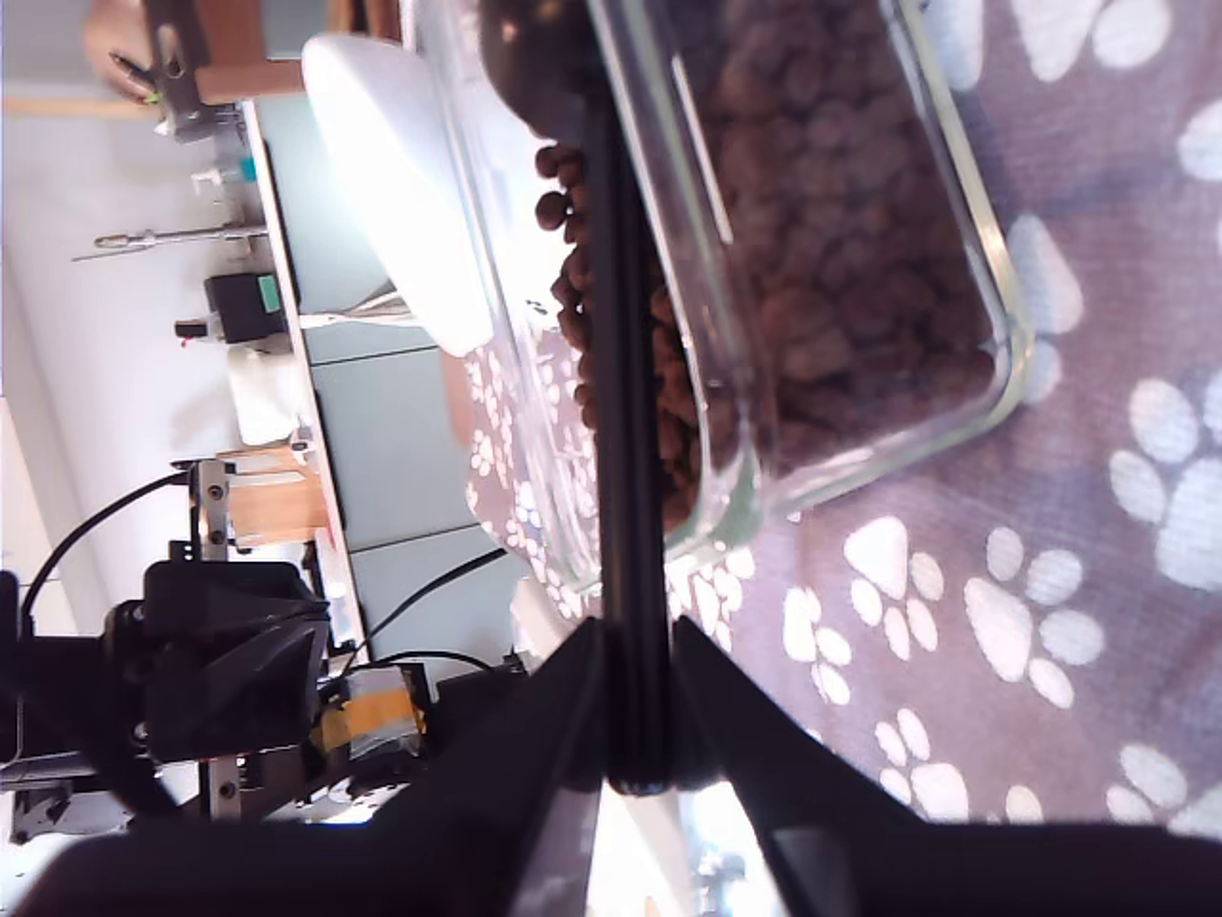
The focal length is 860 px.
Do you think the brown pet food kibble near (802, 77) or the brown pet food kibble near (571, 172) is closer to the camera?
The brown pet food kibble near (802, 77) is in front.

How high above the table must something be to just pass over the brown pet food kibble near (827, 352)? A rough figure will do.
Its top is 5 cm up.

